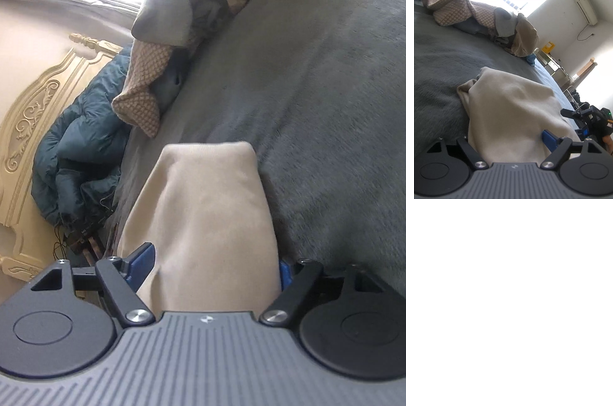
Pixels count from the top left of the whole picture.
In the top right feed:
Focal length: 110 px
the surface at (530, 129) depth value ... 13.9 cm
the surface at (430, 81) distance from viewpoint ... 12.4 cm
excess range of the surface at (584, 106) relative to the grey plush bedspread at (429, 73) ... 141.0 cm
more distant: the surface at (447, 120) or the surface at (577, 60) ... the surface at (577, 60)
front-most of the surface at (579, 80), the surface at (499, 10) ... the surface at (499, 10)
